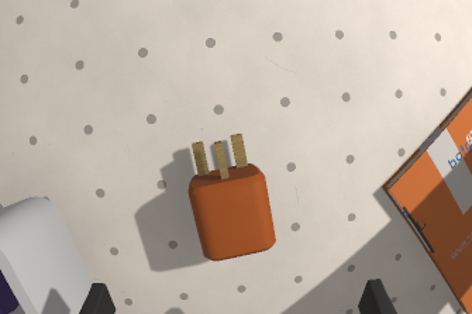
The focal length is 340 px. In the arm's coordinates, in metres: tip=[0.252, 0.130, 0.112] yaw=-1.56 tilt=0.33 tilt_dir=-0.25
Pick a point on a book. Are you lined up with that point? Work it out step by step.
Book: pixel (467, 197)
Spot straight below the gripper: (229, 255)
Offset right in the picture ≈ 0.181 m
Offset up in the picture ≈ 0.013 m
Picture right, in the arm's axes = (cos(yaw), sin(yaw)) = (cos(-1.56), sin(-1.56)) = (0.011, -1.000)
Picture up, in the arm's axes = (-sin(yaw), cos(yaw)) = (1.000, 0.011)
Move = offset right × picture right + offset up × picture up = 0.181 × (0.011, -1.000) + 0.013 × (1.000, 0.011) = (0.015, -0.181) m
Target = tip + move = (0.252, 0.130) + (0.015, -0.181) = (0.267, -0.051) m
Distance to move = √(0.015² + (-0.181)²) = 0.182 m
Lined up (within 0.02 m)? 0.182 ≥ 0.02, so no
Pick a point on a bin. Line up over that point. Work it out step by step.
Bin: pixel (37, 283)
Spot straight below the gripper: (229, 255)
Offset right in the picture ≈ -0.099 m
Offset up in the picture ≈ -0.007 m
Picture right, in the arm's axes = (cos(yaw), sin(yaw)) = (cos(-1.56), sin(-1.56)) = (0.011, -1.000)
Picture up, in the arm's axes = (-sin(yaw), cos(yaw)) = (1.000, 0.011)
Move = offset right × picture right + offset up × picture up = -0.099 × (0.011, -1.000) + (-0.007) × (1.000, 0.011) = (-0.008, 0.099) m
Target = tip + move = (0.252, 0.130) + (-0.008, 0.099) = (0.244, 0.229) m
Distance to move = √((-0.008)² + 0.099²) = 0.099 m
Lined up before moving (within 0.02 m)? 0.099 ≥ 0.02, so no
